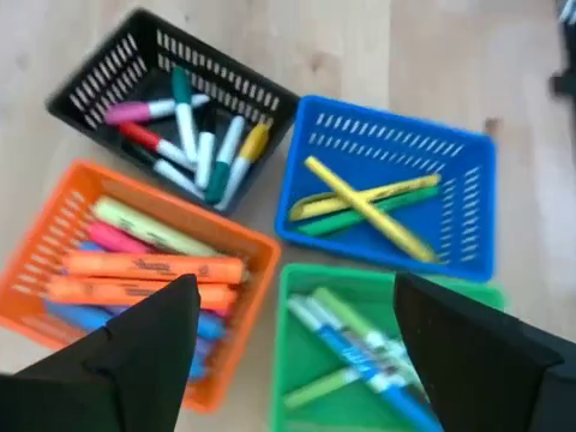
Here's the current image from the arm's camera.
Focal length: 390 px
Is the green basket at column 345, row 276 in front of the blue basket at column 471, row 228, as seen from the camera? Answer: Yes.
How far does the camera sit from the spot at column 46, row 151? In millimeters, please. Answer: 301
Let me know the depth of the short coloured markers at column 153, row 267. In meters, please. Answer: 0.254
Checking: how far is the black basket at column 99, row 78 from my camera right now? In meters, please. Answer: 0.284
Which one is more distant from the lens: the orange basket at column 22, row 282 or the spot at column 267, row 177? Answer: spot at column 267, row 177
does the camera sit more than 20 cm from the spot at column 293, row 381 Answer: Yes.
